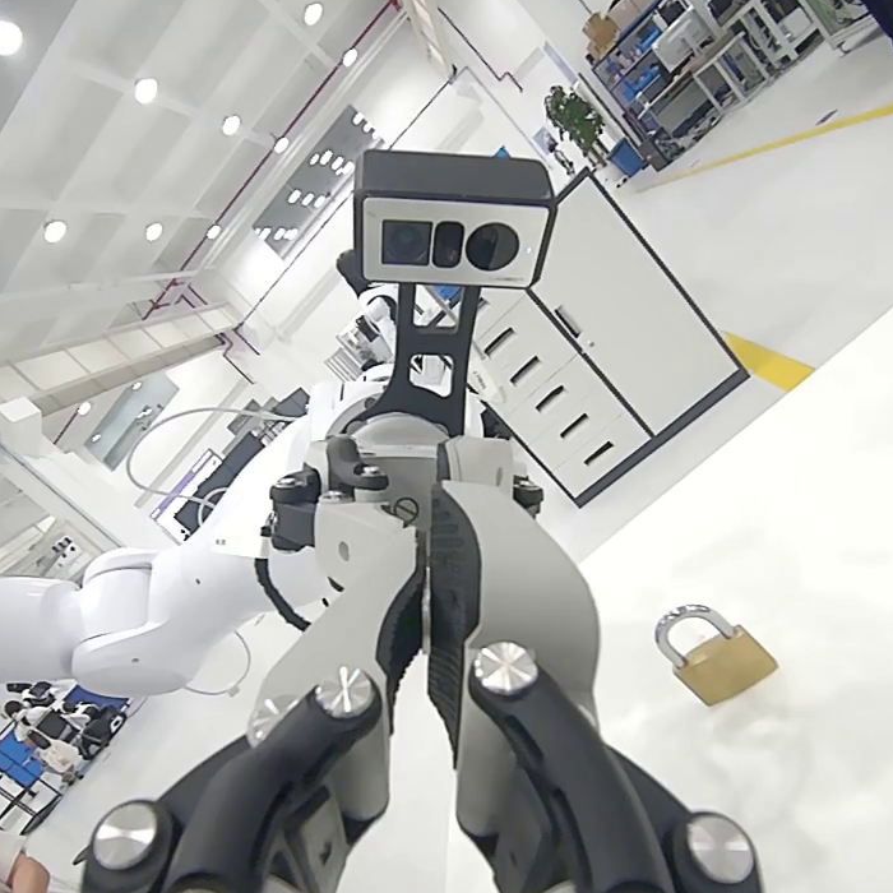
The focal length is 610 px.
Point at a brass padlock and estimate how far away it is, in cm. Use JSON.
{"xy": [729, 661], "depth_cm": 32.9}
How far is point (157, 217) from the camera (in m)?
5.80
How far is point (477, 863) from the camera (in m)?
0.41
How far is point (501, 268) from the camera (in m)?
0.22
